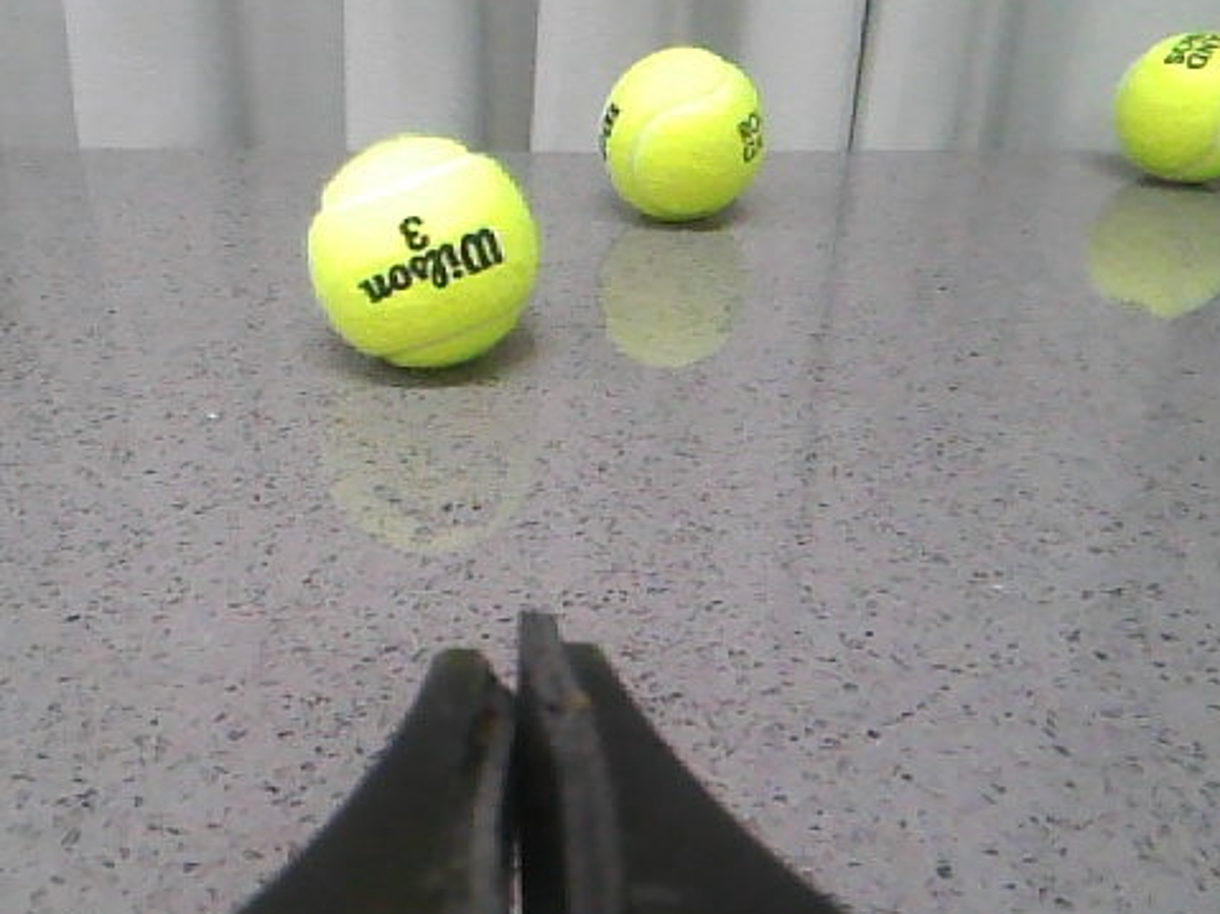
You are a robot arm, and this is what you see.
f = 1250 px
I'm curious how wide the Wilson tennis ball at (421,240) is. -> 2.7 in.
